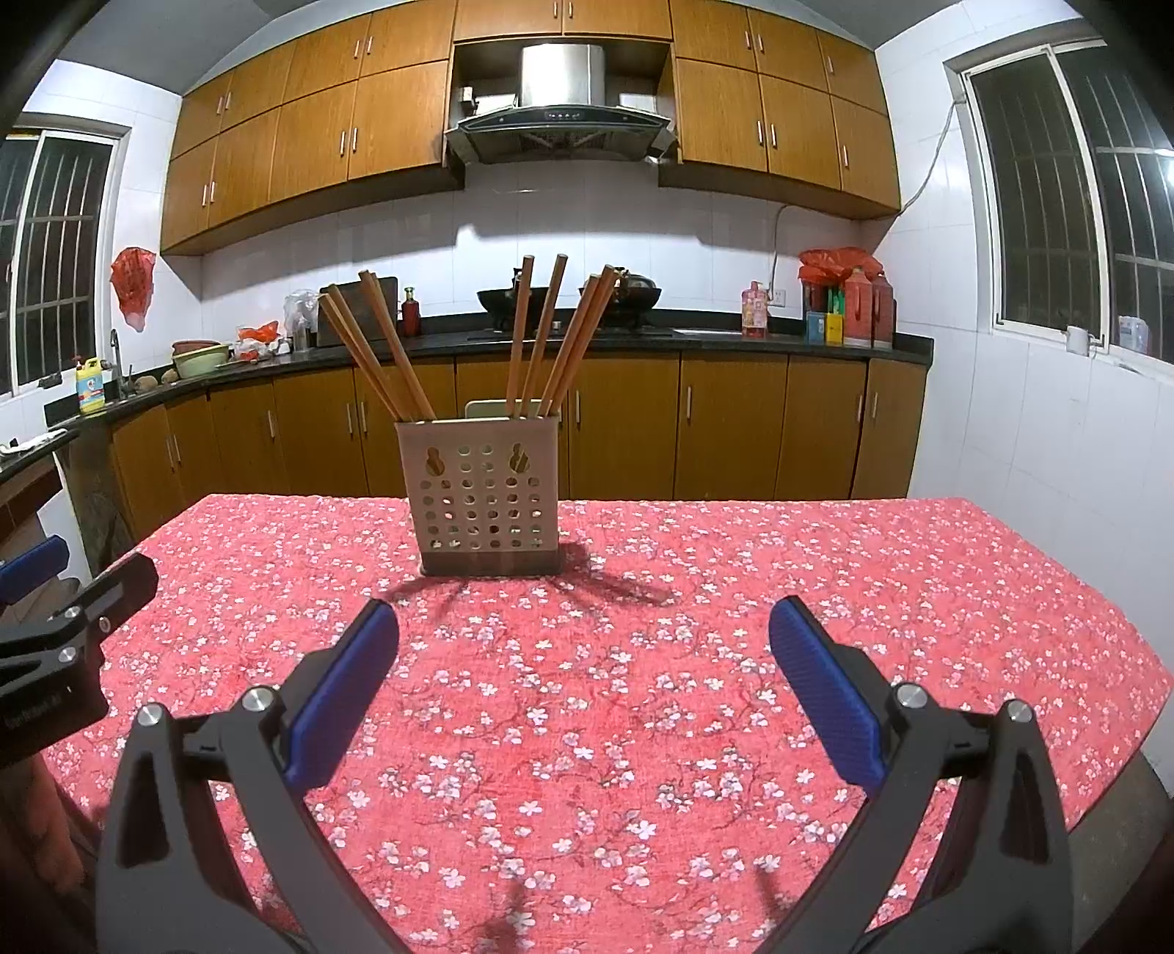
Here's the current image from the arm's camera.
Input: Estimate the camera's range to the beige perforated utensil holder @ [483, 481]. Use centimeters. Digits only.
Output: 35.7
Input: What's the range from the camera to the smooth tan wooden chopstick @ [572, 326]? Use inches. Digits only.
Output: 11.5
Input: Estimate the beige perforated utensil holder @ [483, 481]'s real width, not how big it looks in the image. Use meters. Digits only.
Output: 0.126
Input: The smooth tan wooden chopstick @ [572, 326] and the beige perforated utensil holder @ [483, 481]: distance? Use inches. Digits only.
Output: 5.7
